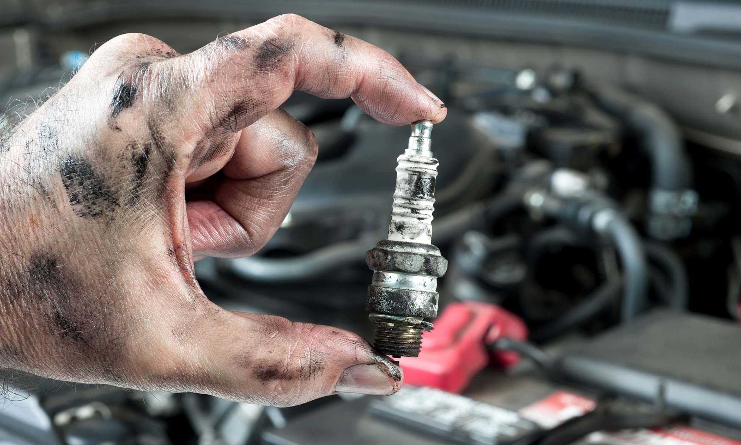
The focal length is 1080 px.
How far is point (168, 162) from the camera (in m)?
0.275
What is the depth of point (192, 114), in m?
0.275
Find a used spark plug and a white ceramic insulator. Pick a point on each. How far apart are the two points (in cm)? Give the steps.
Used spark plug: pixel (406, 256), depth ≈ 30.1 cm
White ceramic insulator: pixel (415, 189), depth ≈ 30.6 cm
Gap in the image plane ≈ 1.9 cm
Depth gap = 30.6 - 30.1 = 0.5 cm
Distance = √(gap in the image plane² + depth gap²) = √(1.9² + 0.5²) = 2.0 cm
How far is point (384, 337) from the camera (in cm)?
30.7
